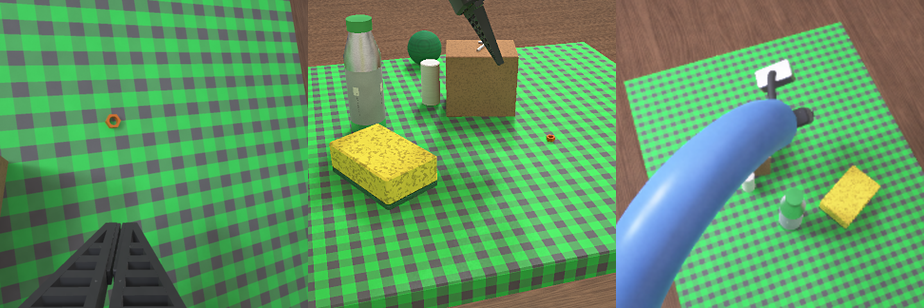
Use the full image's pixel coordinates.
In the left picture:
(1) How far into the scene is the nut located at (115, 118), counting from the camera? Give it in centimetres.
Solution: 22.3 centimeters
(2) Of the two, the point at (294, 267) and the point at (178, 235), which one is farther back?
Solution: The point at (294, 267)
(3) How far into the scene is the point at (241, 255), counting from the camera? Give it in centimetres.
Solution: 25.7 centimeters
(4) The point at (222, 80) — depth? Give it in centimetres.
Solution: 26.5 centimeters
